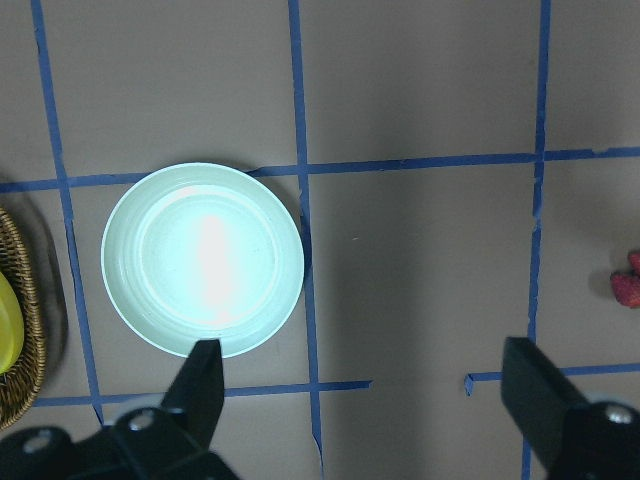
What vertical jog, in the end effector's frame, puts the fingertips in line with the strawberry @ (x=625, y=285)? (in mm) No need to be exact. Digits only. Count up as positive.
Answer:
-76
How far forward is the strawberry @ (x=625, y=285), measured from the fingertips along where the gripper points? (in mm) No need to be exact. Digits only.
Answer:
320
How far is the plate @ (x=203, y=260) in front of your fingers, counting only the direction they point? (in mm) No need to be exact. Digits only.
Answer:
311
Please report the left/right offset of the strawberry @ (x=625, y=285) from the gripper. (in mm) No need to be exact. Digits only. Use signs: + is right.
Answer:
289
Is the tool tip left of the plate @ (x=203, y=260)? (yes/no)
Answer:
no
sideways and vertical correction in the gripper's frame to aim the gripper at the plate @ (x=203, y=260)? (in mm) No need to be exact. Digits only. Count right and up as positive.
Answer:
[-145, -50]
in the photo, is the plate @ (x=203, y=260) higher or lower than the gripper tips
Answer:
higher
